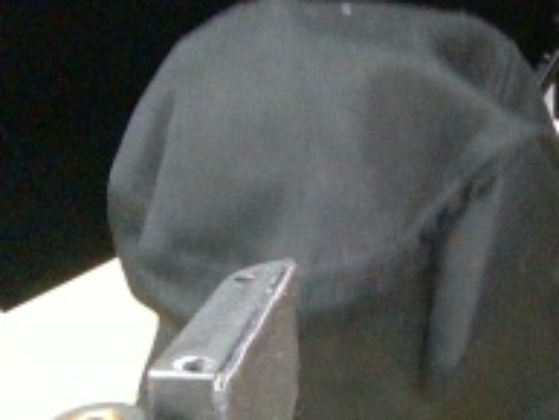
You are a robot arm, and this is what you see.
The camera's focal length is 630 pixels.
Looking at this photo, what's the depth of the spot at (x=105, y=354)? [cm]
48.8 cm.
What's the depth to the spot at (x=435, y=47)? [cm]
19.4 cm.
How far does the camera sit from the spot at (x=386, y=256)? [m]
0.177 m.
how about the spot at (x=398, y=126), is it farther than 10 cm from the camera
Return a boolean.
True
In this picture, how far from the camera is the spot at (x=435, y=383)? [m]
0.193 m.
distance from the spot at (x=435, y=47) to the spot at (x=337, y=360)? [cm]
10.1 cm.
